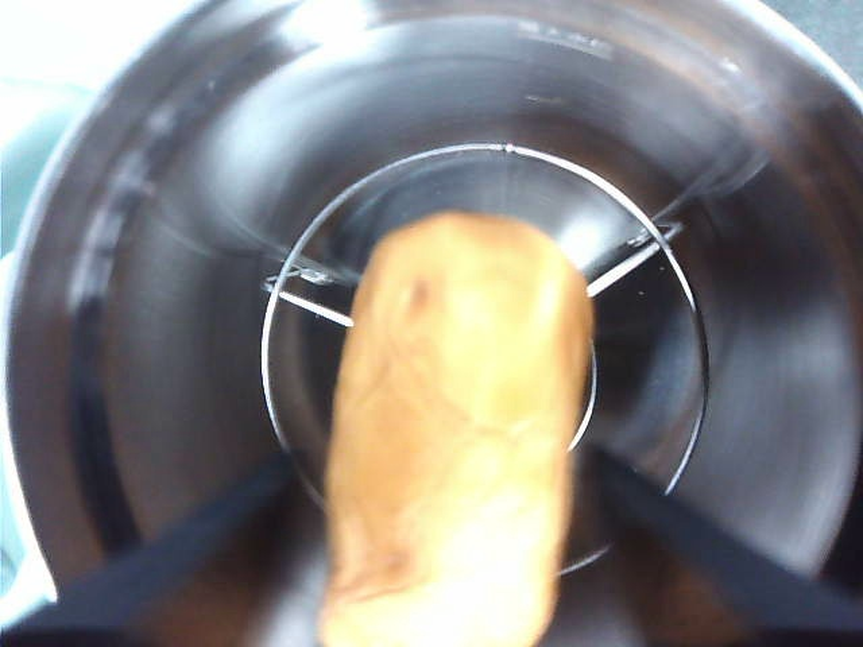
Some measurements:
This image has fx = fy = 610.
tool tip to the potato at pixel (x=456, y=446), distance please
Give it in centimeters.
The gap is 2.8 centimeters.
